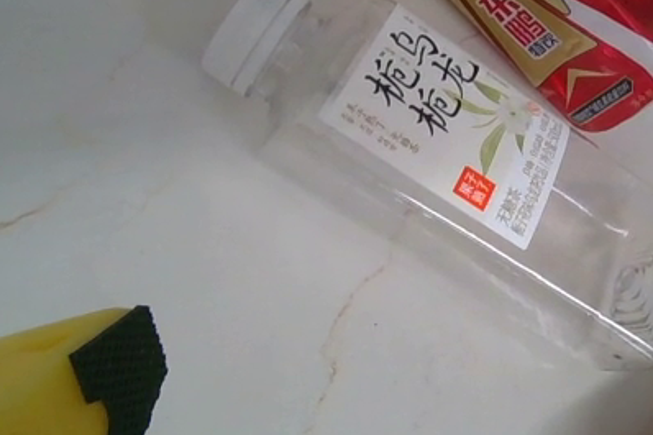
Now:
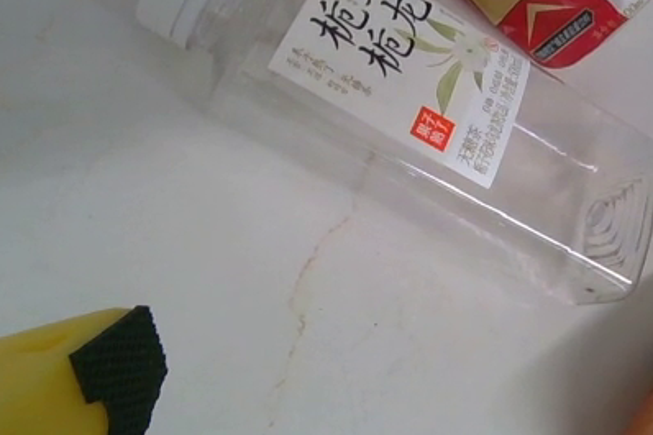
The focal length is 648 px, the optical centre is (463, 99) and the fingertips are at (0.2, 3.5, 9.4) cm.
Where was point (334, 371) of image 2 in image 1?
[361, 421]
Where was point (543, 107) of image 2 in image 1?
[579, 170]
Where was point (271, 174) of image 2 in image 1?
[314, 221]
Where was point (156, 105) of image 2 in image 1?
[212, 148]
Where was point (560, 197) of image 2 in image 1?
[590, 260]
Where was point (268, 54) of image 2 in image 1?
[323, 108]
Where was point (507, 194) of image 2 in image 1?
[541, 255]
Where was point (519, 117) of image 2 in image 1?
[557, 181]
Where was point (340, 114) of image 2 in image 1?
[388, 169]
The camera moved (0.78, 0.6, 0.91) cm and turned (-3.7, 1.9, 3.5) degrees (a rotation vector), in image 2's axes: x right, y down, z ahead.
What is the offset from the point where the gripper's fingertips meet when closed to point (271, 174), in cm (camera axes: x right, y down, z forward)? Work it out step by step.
Same point in image 1: (314, 221)
Lens distortion: small
Without the rotation = (314, 221) rotated by (3.7, -1.9, -3.5) degrees = (299, 188)
Disparity in x = 299 - 271 = 28 px
Pixels from centre = 299 - 463 = -164 px
Depth = (focal length * move right - pixels from centre * move ahead) / disparity = (648 * 0.78 - (-164) * 0.91) / 28 = (505.44 - (-149.24)) / 28 = 654.68 / 28 = 23.4 cm
Right of the camera = (x - centre x) * depth / focal length = (271 - 463) * 23.4 / 648 = -6.9 cm
Down from the camera = (y - centre y) * depth / focal length = (174 - 99) * 23.4 / 648 = 2.7 cm
Offset = (right, down, depth) - fingertips = (-6.9, 2.7, 23.4) - (0.2, 3.5, 9.4) = (-7.1, -0.8, 14.0) cm
Between the fingers? no
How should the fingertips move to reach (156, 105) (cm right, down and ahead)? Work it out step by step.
Same point in image 1: (212, 148)
Lens distortion: small
Without the rotation = (212, 148) rotated by (3.7, -1.9, -3.5) degrees = (190, 122)
Disparity in x = 190 - 156 = 34 px
Pixels from centre = 190 - 463 = -273 px
Depth = (focal length * move right - pixels from centre * move ahead) / disparity = (648 * 0.78 - (-273) * 0.91) / 34 = (505.44 - (-248.43)) / 34 = 753.87 / 34 = 22.2 cm
Right of the camera = (x - centre x) * depth / focal length = (156 - 463) * 22.2 / 648 = -10.5 cm
Down from the camera = (y - centre y) * depth / focal length = (105 - 99) * 22.2 / 648 = 0.2 cm
Offset = (right, down, depth) - fingertips = (-10.5, 0.2, 22.2) - (0.2, 3.5, 9.4) = (-10.7, -3.3, 12.8) cm
Between the fingers? no
